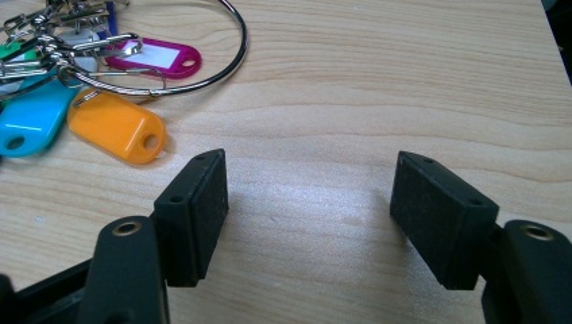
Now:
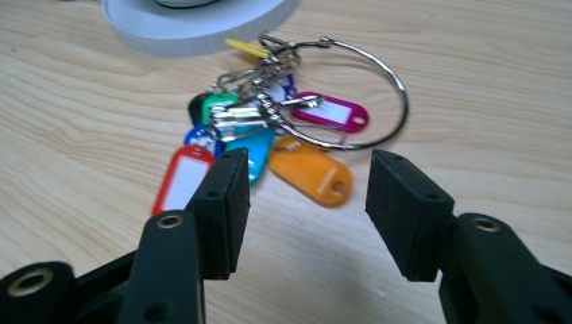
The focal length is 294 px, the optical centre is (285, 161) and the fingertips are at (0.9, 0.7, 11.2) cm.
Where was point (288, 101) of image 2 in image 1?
[85, 44]
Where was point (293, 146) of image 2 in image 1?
[96, 99]
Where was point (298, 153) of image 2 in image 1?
[103, 107]
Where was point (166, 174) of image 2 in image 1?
out of view
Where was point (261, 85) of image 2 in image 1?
[44, 25]
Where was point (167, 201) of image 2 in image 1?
out of view
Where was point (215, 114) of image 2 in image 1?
out of view
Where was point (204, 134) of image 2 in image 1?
out of view
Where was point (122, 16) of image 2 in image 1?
out of view
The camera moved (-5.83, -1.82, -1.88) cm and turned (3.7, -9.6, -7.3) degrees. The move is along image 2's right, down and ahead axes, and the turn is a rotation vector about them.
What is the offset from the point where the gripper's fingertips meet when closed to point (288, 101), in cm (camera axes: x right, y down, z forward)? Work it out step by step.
Same point in image 1: (85, 44)
Lens distortion: small
With the camera's turn undone = (85, 44) rotated by (-3.7, 9.6, 7.3) degrees = (167, 56)
Shift in x = 167 − 288 = -121 px
Pixels from centre = 167 − 285 = -118 px
Depth = (focal length × move right − pixels from centre × move ahead) / shift = (294 × (-5.83) − (-118) × (-1.88)) / (-121) = (-1714.02 − 221.84) / (-121) = -1935.86 / (-121) = 16.0 cm
Right of the camera = (x − centre x) × depth / focal length = (288 − 285) × 16.0 / 294 = 0.2 cm
Down from the camera = (y − centre y) × depth / focal length = (101 − 161) × 16.0 / 294 = -3.3 cm
From the fingertips = (right, down, depth) − fingertips = (0.2, -3.3, 16.0) − (0.9, 0.7, 11.2) = (-0.7, -4.0, 4.8) cm
Between the fingers? no
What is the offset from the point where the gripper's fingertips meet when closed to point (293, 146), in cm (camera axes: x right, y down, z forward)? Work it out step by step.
Same point in image 1: (96, 99)
Lens distortion: small
With the camera's turn undone = (96, 99) rotated by (-3.7, 9.6, 7.3) degrees = (168, 105)
Shift in x = 168 − 293 = -125 px
Pixels from centre = 168 − 285 = -117 px
Depth = (focal length × move right − pixels from centre × move ahead) / shift = (294 × (-5.83) − (-117) × (-1.88)) / (-125) = (-1714.02 − 219.96) / (-125) = -1933.98 / (-125) = 15.5 cm
Right of the camera = (x − centre x) × depth / focal length = (293 − 285) × 15.5 / 294 = 0.4 cm
Down from the camera = (y − centre y) × depth / focal length = (146 − 161) × 15.5 / 294 = -0.8 cm
From the fingertips = (right, down, depth) − fingertips = (0.4, -0.8, 15.5) − (0.9, 0.7, 11.2) = (-0.5, -1.5, 4.3) cm
Between the fingers? no
